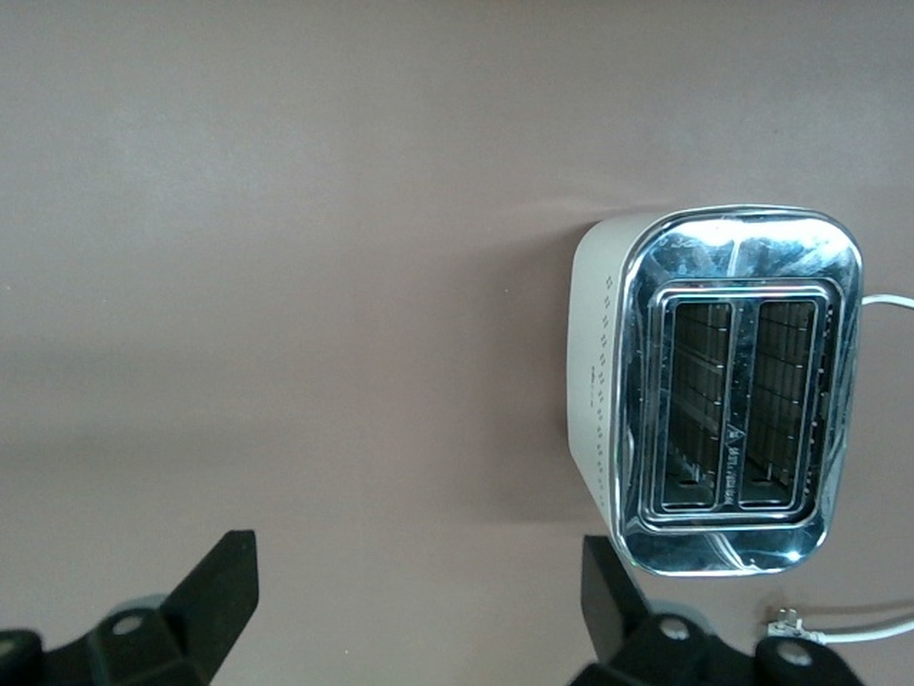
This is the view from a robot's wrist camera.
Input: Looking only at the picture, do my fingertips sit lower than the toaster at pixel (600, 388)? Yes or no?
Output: Yes.
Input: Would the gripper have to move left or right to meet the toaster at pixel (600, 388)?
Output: Right.
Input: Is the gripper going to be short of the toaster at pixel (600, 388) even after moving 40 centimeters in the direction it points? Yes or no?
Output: No.
